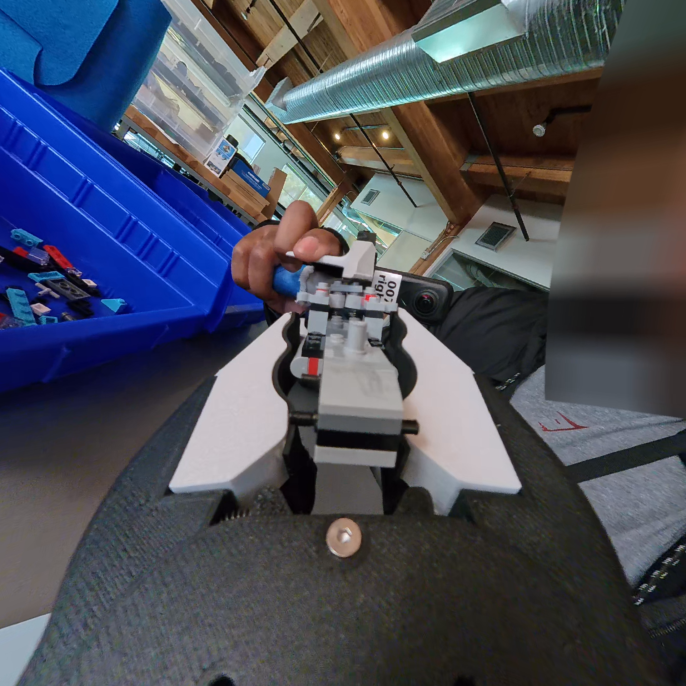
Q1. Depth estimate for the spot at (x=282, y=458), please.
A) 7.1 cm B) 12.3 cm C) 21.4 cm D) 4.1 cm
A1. A

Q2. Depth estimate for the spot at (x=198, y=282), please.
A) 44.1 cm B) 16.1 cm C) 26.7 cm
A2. C

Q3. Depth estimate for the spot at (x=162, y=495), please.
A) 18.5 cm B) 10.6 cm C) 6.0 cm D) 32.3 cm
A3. C

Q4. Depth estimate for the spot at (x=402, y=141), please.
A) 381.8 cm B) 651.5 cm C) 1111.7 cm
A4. A

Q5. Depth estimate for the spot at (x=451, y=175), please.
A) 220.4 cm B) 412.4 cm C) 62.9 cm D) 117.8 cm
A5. B

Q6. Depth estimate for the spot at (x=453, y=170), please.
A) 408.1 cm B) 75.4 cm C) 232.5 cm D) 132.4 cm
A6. A

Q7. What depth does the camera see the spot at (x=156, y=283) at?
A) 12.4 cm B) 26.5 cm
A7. B

